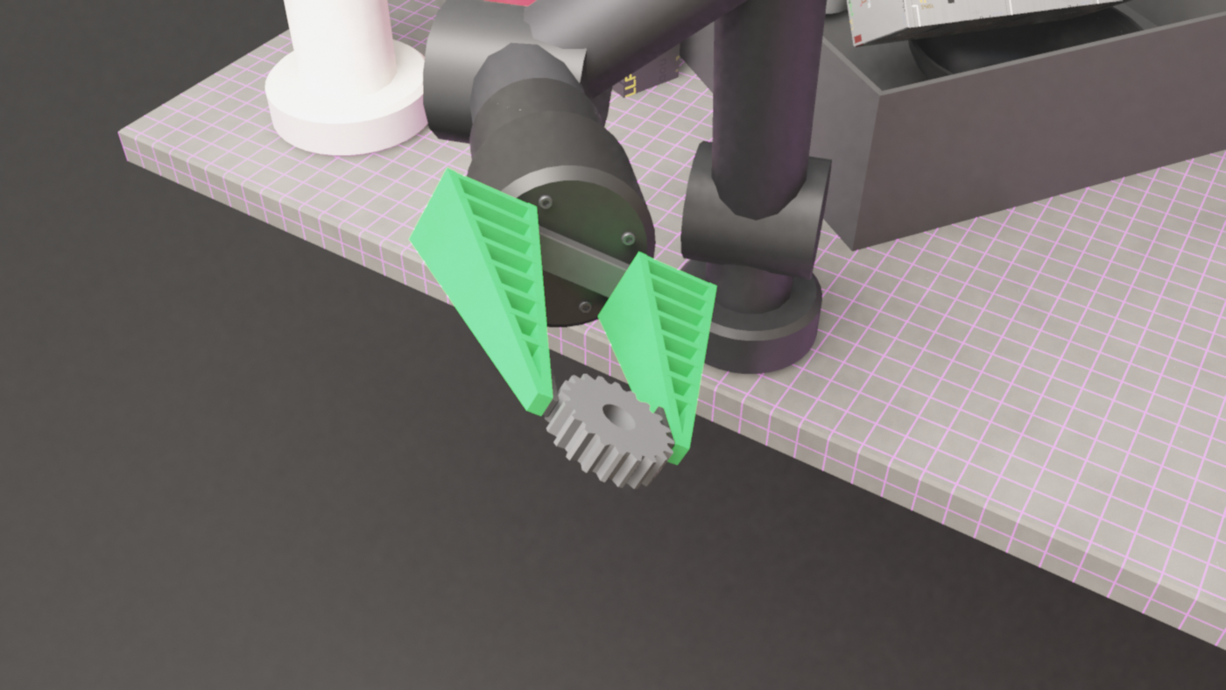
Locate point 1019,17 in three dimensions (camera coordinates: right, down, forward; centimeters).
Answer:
(30.0, -24.2, 88.4)

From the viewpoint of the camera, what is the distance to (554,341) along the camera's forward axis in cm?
76.6

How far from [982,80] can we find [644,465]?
19.92 inches

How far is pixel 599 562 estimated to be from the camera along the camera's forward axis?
166.8cm

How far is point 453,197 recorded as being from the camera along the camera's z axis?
0.393 meters

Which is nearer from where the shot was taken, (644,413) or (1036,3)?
(644,413)

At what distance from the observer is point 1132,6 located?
1042 millimetres

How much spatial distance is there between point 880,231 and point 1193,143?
0.861ft

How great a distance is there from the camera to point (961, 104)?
752mm

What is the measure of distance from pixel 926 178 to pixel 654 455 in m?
0.506

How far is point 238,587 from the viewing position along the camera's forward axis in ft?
5.368

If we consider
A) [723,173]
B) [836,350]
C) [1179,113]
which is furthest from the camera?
[1179,113]

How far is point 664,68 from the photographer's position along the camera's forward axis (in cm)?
94.8

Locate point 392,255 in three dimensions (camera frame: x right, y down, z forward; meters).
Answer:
(-0.148, -0.061, 0.808)

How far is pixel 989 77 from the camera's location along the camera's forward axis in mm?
747

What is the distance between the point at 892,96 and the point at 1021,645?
3.517ft

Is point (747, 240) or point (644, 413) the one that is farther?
point (747, 240)

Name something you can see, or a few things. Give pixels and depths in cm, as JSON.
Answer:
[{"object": "gear", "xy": [609, 432], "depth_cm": 33.6}]
